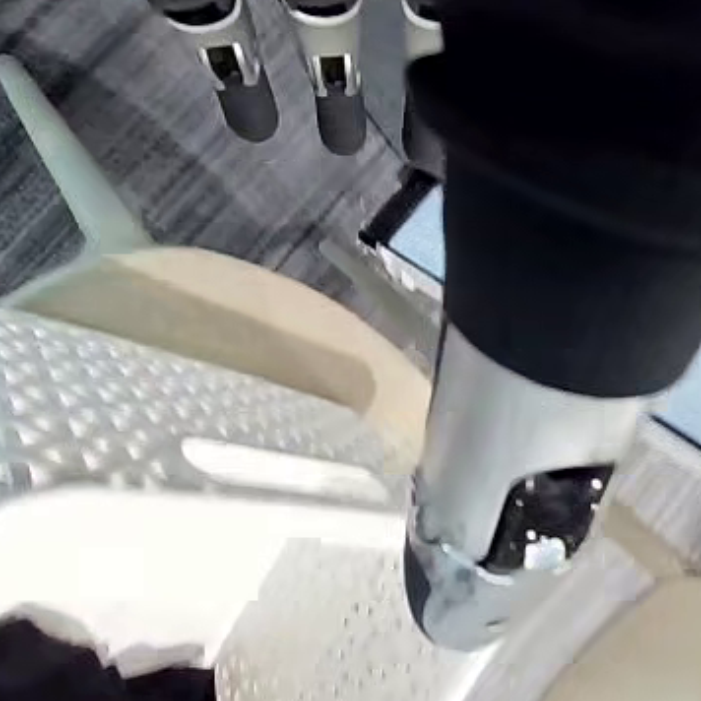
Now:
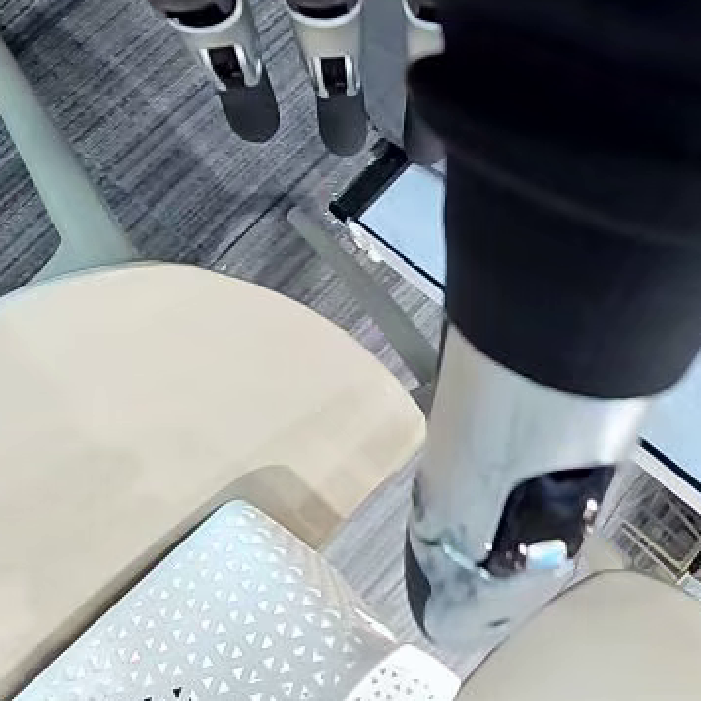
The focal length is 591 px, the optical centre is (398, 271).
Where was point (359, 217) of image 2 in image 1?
[388, 242]
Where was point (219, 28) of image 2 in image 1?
on the gripper
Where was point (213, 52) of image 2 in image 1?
on the gripper
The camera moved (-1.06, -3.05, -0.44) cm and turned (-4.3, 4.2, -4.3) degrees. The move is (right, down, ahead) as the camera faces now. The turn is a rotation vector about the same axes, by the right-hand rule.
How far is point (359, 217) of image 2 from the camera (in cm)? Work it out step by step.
Match in image 1: (388, 242)
Lens distortion: small
With the camera's turn undone = (388, 242) rotated by (4.3, -4.2, 4.3) degrees = (348, 195)
Shift in y = 195 - 217 = -22 px
Pixels from centre = 195 - 271 = -76 px
Depth = (focal length * move down - pixels from centre * move ahead) / shift = (591 * (-3.05) - (-76) * (-0.44)) / (-22) = (-1802.55 - 33.44) / (-22) = -1835.99 / (-22) = 83.5 cm
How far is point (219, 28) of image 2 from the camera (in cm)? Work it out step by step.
Match in image 1: it moves with the camera, so can't triangulate
Estimated depth ≈ 11.7 cm
